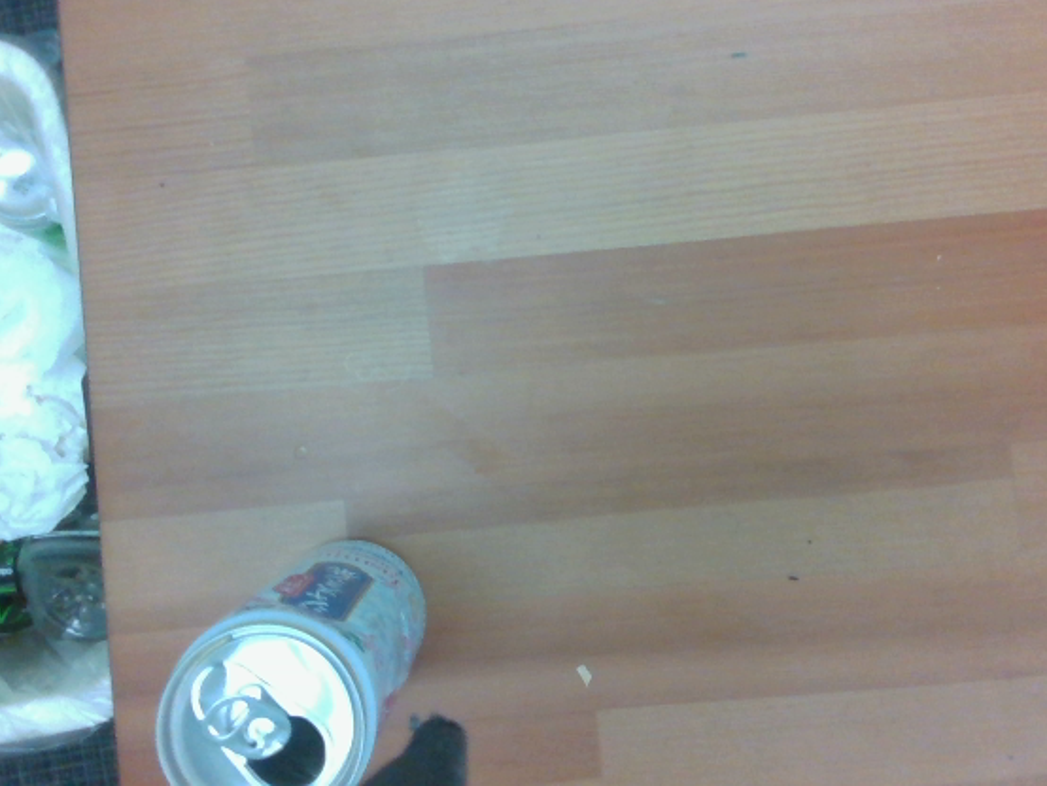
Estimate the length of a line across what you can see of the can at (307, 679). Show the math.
Real size: about 5.3 cm
Edges: (205, 633), (384, 714)
Size in the image = sqrt((384 - 205)^2 + (714 - 633)^2) = 196 px
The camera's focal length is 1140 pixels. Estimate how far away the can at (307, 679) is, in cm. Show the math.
Distance from the camera = focal length * real size / size in the image = 1140 * 5.3 / 196 = 30.8 cm
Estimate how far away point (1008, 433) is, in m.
0.442
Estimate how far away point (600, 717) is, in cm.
44.4
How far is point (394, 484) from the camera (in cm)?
44.8
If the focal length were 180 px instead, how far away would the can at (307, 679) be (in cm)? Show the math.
Distance from the camera = focal length * real size / size in the image = 180 * 5.3 / 196 = 4.9 cm
